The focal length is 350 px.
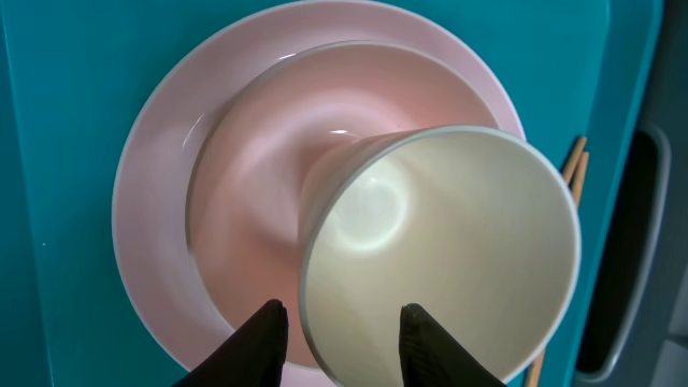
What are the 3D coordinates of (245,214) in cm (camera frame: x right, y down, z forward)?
(-4.5, 0.9, 15.7)

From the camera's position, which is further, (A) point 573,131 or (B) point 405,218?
(A) point 573,131

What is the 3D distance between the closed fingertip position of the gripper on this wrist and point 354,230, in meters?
0.074

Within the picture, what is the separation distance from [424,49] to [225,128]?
0.295 feet

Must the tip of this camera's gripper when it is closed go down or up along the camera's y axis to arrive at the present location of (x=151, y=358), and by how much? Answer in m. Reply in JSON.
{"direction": "down", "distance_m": 0.047}

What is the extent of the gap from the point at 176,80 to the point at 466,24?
0.133 metres

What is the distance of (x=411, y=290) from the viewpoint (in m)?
0.141

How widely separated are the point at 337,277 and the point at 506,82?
0.430ft

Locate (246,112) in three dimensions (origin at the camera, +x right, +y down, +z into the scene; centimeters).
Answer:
(-4.1, -3.4, 14.5)

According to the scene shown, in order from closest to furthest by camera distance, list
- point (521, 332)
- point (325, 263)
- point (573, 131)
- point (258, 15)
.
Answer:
point (521, 332) < point (258, 15) < point (325, 263) < point (573, 131)

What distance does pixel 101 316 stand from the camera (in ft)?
0.527

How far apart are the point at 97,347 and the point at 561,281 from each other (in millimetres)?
196

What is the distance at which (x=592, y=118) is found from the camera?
19.4 centimetres

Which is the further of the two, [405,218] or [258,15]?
[405,218]

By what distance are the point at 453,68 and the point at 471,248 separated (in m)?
0.076

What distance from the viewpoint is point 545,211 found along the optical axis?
9.8 cm

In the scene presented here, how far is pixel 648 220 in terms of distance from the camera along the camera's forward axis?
182 mm

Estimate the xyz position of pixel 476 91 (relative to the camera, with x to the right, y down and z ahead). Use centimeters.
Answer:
(5.6, -4.3, 14.8)

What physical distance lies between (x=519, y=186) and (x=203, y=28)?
136mm

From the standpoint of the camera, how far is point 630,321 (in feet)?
0.623

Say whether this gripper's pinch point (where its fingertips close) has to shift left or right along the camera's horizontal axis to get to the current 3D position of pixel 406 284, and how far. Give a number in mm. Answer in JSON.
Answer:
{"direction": "right", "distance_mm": 27}

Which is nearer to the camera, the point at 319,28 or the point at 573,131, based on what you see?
the point at 319,28

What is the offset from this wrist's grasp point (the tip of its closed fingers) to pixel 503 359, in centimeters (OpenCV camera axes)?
(4.7, 1.5, 0.6)

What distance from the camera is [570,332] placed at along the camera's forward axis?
21.5 centimetres

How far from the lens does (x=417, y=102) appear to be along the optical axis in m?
0.153

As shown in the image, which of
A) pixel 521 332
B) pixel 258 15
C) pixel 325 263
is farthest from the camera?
pixel 325 263

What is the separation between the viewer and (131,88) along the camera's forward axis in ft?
0.471
